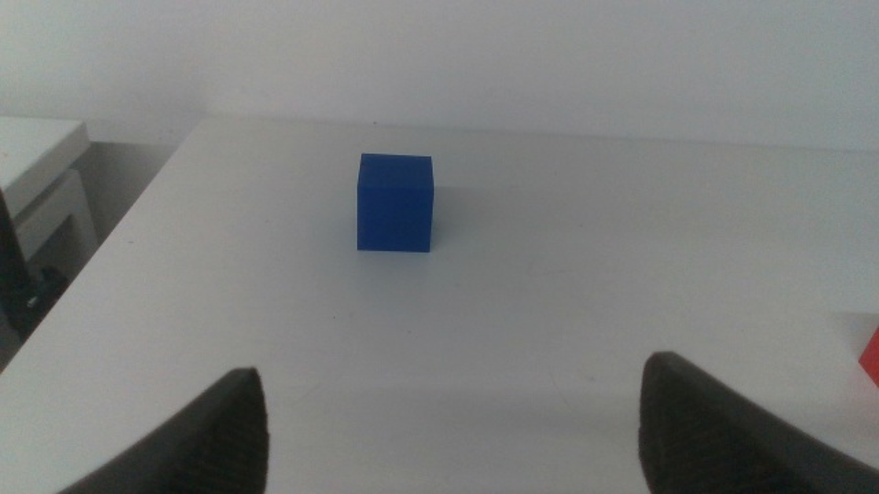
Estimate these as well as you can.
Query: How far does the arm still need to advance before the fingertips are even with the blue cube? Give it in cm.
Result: 29.7
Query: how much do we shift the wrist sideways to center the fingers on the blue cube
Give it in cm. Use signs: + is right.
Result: -3.2
